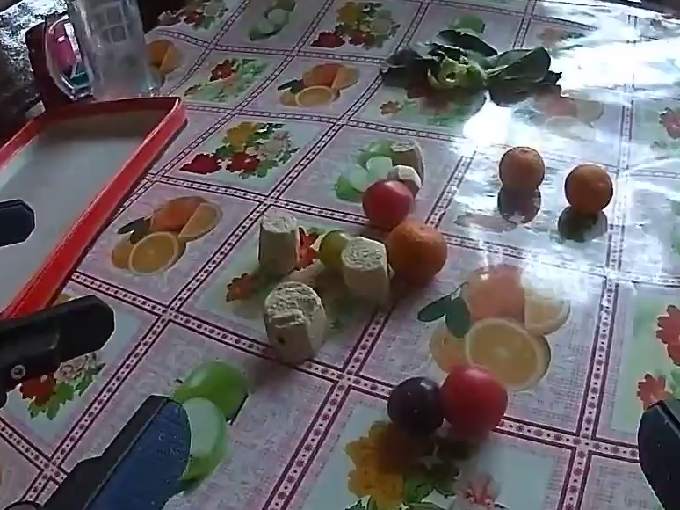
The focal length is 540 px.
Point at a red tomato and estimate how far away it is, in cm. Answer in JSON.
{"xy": [473, 395], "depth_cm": 23.7}
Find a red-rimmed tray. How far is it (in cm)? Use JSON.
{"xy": [77, 161], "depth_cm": 46.4}
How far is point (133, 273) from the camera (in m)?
0.342
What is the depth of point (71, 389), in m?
0.266
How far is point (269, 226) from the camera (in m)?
0.320
